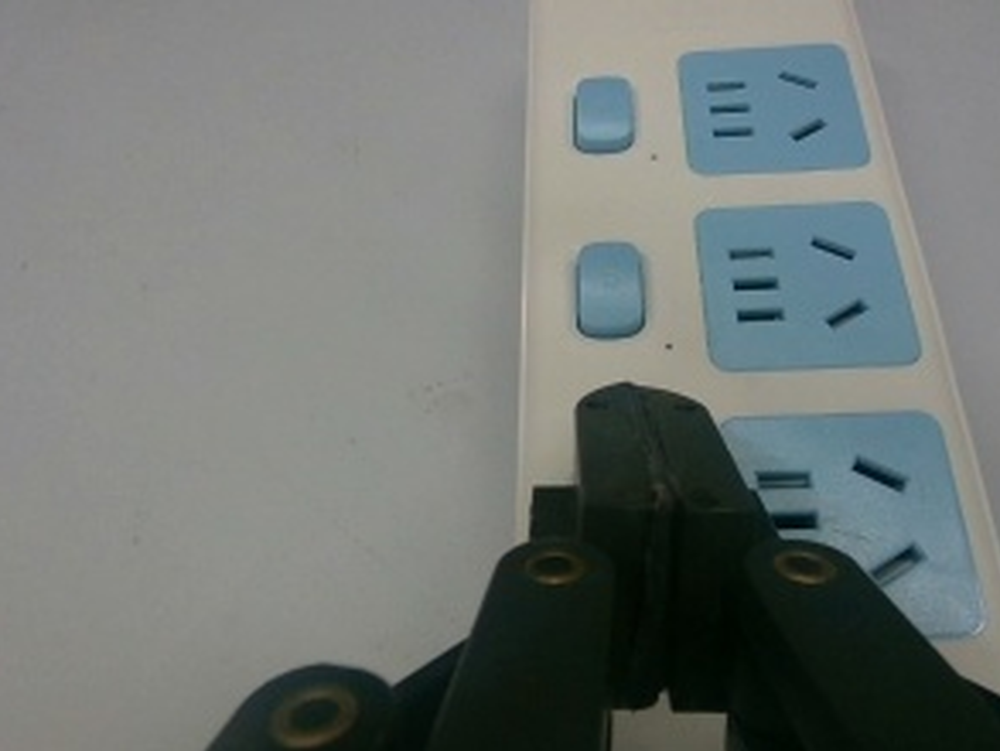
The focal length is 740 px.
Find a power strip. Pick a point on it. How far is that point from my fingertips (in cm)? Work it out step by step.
Where the fingertips would meet: pixel (627, 452), depth ≈ 11.2 cm
Power strip: pixel (800, 308), depth ≈ 12.4 cm
Ahead = object depth − fingertip depth = 12.4 − 11.2 = 1.2 cm
Right of the fingertips ≈ 3.0 cm
Down from the fingertips ≈ -2.3 cm
Total distance = √(ahead² + right² + down²) = √(1.2² + 3.0² + (-2.3)²) = 4.0 cm
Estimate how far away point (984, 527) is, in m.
0.107
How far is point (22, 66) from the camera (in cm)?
21.6
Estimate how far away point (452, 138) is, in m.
0.189
